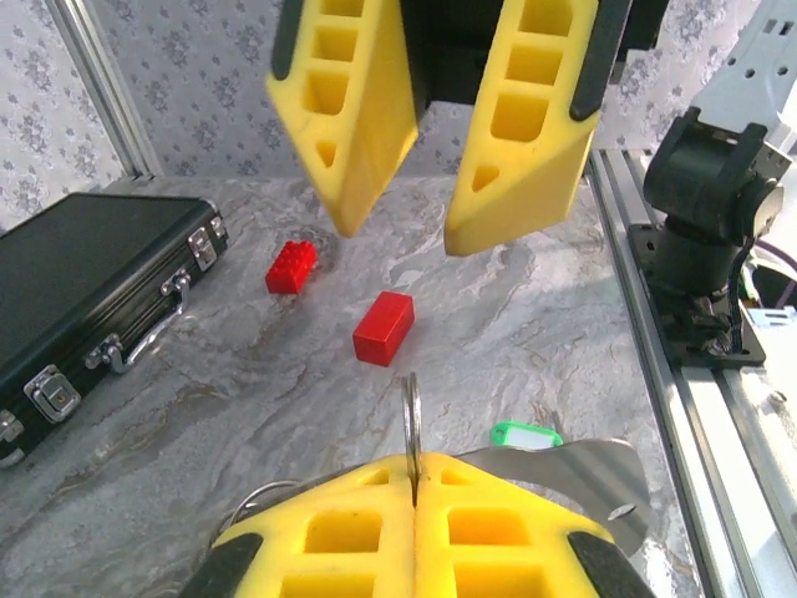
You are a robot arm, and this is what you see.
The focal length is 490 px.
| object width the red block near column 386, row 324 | 1.5 inches |
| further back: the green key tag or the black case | The black case |
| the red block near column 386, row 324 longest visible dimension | 2.6 inches |
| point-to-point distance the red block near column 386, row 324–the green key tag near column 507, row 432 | 5.1 inches |
